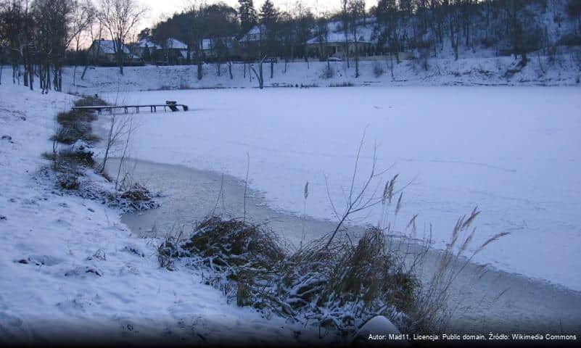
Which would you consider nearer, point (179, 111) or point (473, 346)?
point (473, 346)

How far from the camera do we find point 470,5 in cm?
6562

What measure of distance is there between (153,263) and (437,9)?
6583 centimetres

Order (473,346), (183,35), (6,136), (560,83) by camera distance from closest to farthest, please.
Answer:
1. (473,346)
2. (6,136)
3. (560,83)
4. (183,35)

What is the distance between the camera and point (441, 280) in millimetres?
4543

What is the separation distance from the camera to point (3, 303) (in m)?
3.80

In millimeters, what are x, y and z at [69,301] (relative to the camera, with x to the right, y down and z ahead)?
(-1811, 1048, 3980)

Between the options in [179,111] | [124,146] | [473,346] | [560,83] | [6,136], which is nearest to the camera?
[473,346]

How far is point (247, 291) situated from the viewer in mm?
4477

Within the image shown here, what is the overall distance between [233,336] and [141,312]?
79 cm

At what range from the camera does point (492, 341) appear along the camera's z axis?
407 centimetres

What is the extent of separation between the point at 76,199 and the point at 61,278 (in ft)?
12.5

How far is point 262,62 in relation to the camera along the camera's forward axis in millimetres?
60531

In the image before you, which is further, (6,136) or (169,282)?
(6,136)

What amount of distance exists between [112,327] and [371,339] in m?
1.96

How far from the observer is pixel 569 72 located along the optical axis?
41.7 m

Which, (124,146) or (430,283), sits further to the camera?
(124,146)

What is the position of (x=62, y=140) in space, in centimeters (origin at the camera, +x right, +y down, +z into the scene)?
(-659, -98, 1407)

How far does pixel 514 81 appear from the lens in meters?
44.4

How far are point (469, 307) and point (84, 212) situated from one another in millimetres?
5471

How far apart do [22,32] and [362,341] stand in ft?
127

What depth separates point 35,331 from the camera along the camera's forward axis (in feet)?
11.4

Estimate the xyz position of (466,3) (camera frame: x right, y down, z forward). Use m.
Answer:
(23.04, -22.24, 63.56)
